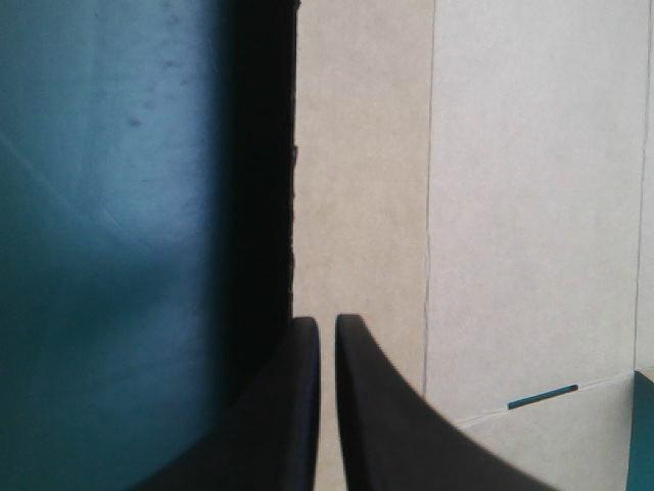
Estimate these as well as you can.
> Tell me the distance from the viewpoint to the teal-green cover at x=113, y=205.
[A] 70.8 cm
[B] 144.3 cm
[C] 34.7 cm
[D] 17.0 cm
[D] 17.0 cm
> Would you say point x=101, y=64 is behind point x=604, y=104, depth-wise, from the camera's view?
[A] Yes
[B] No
[B] No
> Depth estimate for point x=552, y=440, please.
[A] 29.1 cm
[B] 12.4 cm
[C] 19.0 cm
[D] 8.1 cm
[A] 29.1 cm
